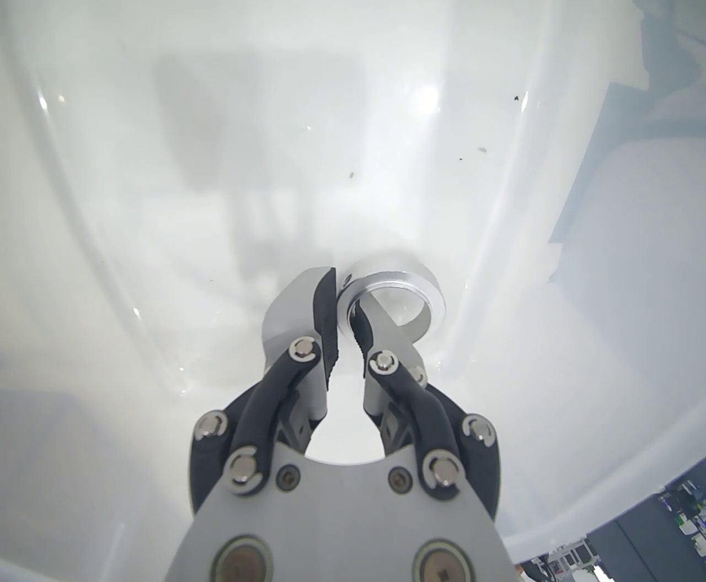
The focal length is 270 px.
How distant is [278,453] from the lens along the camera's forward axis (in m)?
0.06

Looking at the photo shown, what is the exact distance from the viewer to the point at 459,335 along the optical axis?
16.2cm

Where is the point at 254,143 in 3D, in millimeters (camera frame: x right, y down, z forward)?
(-32, -54, 92)

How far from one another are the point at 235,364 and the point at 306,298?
7.4 centimetres

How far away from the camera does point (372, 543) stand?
48mm

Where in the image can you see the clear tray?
(385,111)

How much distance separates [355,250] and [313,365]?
0.06 metres

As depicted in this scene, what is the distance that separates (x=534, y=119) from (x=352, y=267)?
95 millimetres

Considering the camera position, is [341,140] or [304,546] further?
[341,140]

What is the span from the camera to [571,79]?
3.60 inches

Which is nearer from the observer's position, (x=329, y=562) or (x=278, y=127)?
(x=329, y=562)

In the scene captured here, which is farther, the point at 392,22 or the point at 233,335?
the point at 233,335

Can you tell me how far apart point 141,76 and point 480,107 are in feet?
0.38

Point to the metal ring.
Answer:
(412,286)

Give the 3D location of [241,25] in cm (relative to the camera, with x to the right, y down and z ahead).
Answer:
(-3.1, -8.2, 7.4)

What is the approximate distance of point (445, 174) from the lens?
106mm

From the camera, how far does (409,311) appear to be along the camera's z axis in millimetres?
137

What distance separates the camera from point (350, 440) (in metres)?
0.21

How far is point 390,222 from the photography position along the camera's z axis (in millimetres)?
115
